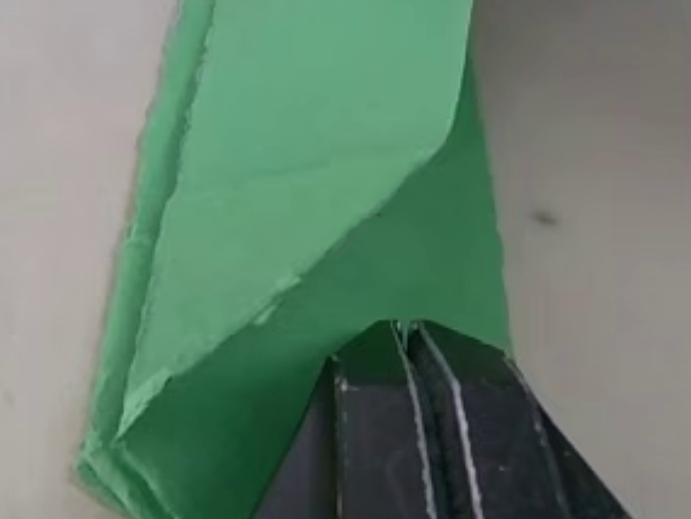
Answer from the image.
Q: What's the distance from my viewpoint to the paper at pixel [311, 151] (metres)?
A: Approx. 0.114 m.
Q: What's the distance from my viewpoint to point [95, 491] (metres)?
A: Approx. 0.090 m.
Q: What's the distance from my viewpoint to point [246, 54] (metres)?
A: Approx. 0.125 m.
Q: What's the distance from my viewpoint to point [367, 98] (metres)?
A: Approx. 0.118 m.
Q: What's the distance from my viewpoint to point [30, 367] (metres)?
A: Approx. 0.095 m.
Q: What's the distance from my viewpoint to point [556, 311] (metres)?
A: Approx. 0.118 m.
